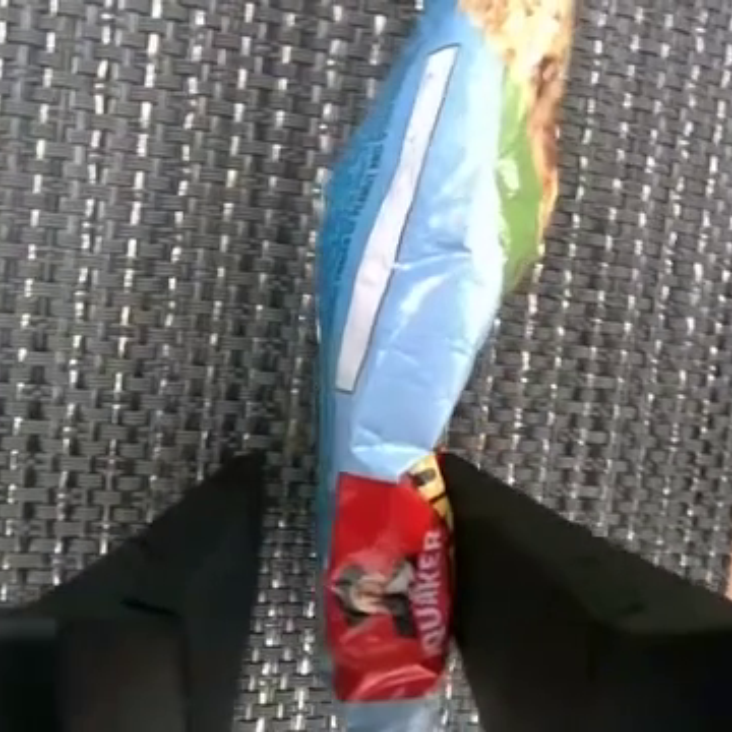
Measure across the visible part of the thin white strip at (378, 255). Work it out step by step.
Physical span: about 4.1 cm
Endpoints: (339, 389), (439, 52)
Span in the image = sqrt((439 - 339)^2 + (389 - 52)^2) = 352 px
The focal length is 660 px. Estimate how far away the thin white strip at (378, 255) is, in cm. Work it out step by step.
Depth = focal length * physical span / span in the image = 660 * 4.1 / 352 = 7.7 cm
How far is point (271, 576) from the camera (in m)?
0.113
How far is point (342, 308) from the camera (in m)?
0.078
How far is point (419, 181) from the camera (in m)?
0.075
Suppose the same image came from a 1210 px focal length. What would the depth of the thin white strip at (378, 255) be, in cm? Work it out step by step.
Depth = focal length * physical span / span in the image = 1210 * 4.1 / 352 = 14.1 cm
